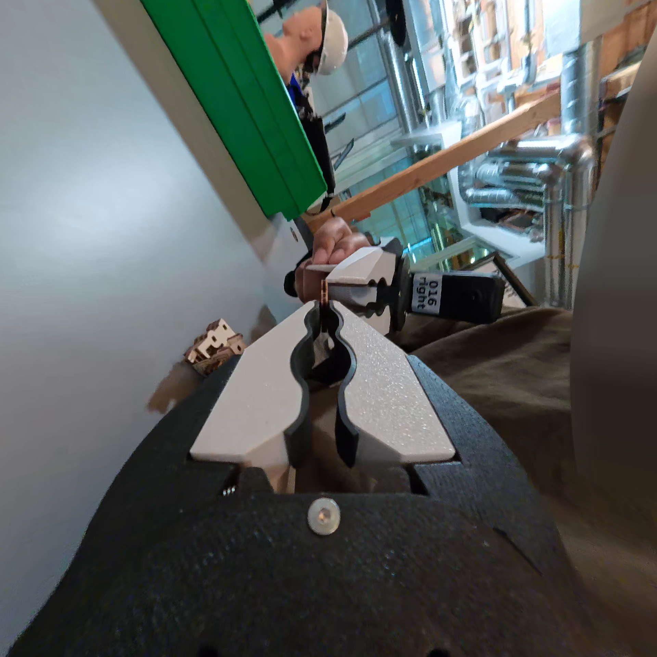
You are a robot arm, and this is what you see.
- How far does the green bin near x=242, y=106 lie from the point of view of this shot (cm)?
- From the viewpoint of this photo, the green bin near x=242, y=106 is 34.5 centimetres away.
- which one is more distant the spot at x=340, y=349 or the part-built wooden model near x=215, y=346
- In this photo, of the spot at x=340, y=349 and the part-built wooden model near x=215, y=346, the more distant one is the part-built wooden model near x=215, y=346.
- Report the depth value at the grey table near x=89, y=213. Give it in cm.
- In camera coordinates, the grey table near x=89, y=213 has a depth of 12.9 centimetres.
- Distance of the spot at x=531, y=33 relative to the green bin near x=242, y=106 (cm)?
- The segment joining the green bin near x=242, y=106 and the spot at x=531, y=33 has a length of 306.2 centimetres.
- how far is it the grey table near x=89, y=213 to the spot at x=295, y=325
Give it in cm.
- The vector from the grey table near x=89, y=213 to the spot at x=295, y=325 has a length of 11.3 centimetres.
